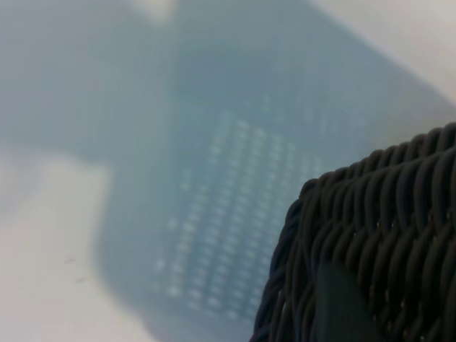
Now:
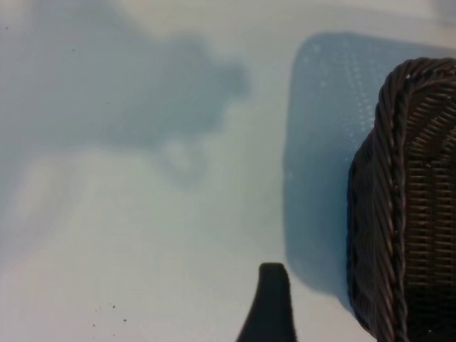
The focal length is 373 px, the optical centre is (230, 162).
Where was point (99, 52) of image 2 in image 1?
out of view
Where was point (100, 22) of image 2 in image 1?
out of view
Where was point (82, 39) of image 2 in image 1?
out of view
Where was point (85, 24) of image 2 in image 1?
out of view
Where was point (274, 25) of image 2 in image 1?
out of view
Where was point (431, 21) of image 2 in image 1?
out of view
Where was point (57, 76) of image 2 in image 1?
out of view
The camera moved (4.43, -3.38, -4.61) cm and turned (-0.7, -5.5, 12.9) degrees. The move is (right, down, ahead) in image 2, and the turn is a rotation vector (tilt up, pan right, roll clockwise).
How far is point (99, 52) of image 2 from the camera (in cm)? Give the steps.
In image 1: out of view, so can't triangulate
Depth: about 23.1 cm
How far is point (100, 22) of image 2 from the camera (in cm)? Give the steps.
In image 1: out of view, so can't triangulate
Depth: about 23.4 cm
